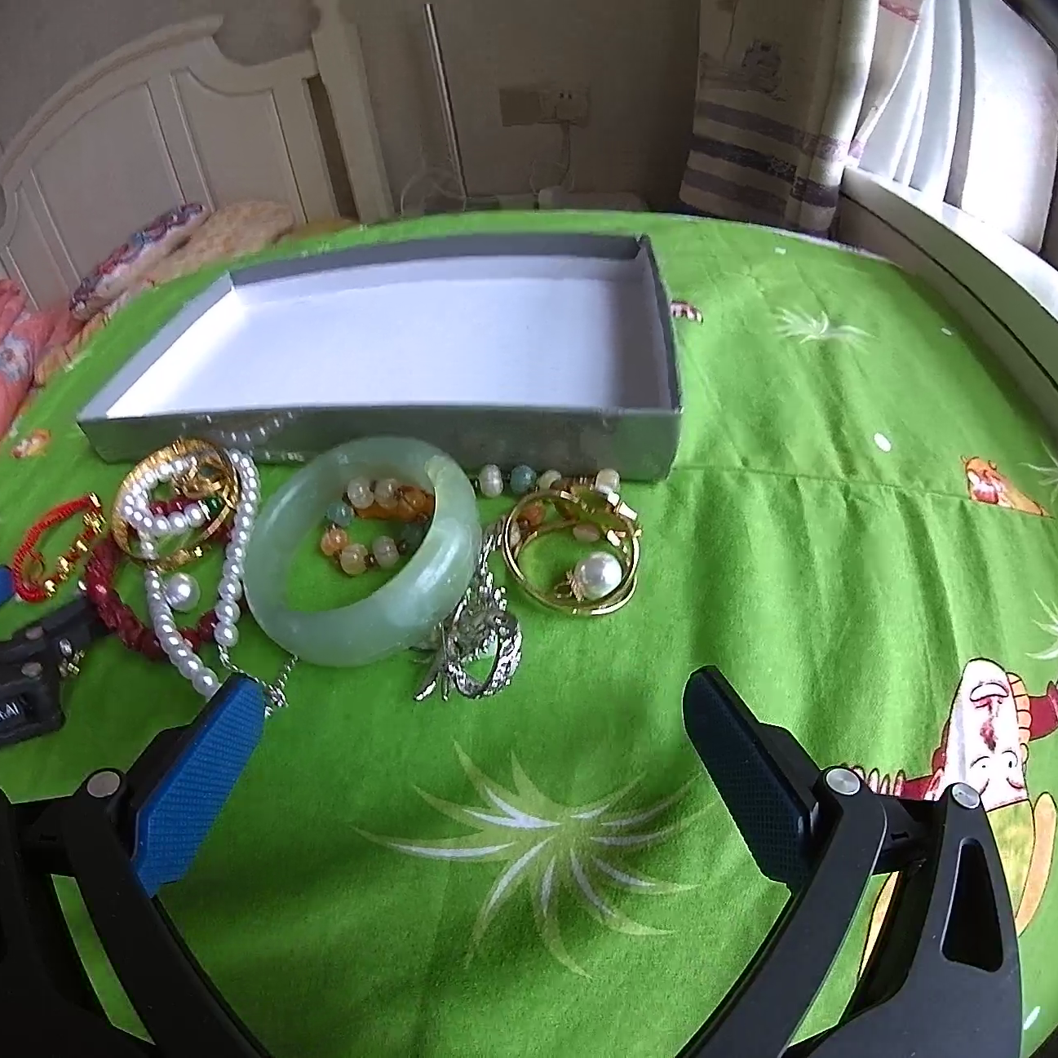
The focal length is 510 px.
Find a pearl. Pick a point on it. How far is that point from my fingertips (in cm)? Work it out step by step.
Where the fingertips would meet: at (480, 676), depth ≈ 12.9 cm
Pearl: at (596, 573), depth ≈ 14.2 cm
Ahead = object depth - fingertip depth = 14.2 - 12.9 = 1.3 cm
Right of the fingertips ≈ 3.3 cm
Down from the fingertips ≈ -2.6 cm
Straight-line distance = √(ahead² + right² + down²) = √(1.3² + 3.3² + (-2.6)²) = 4.4 cm
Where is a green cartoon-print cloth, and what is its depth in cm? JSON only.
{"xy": [520, 872], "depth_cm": 10.4}
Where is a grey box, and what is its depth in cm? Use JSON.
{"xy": [506, 349], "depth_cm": 22.9}
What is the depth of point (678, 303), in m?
0.24
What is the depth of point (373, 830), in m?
0.11
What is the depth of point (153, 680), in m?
0.15
